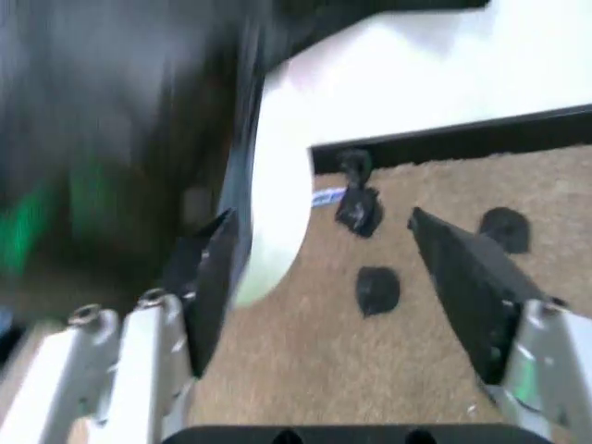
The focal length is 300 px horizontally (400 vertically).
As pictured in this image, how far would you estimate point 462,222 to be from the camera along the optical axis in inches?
16.97

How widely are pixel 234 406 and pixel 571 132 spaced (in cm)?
55.8

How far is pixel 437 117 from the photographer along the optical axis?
0.470 m

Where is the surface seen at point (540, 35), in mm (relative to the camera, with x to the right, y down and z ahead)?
(313, -176, 370)

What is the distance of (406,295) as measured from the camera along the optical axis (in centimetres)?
41.1

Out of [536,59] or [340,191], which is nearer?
[536,59]

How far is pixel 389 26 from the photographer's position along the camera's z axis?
0.410 m

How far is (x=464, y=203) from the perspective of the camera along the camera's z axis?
445 mm

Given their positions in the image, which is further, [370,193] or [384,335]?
[370,193]

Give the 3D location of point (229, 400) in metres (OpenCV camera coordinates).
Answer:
(-0.089, 0.191, 0.425)

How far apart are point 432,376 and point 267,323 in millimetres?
237

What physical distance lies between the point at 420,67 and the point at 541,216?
223mm

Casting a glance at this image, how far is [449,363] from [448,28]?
0.322 m

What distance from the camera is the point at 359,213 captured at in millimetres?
500

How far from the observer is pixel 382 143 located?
517mm

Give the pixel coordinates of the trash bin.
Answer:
(277, 213)

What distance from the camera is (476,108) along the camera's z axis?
446 millimetres
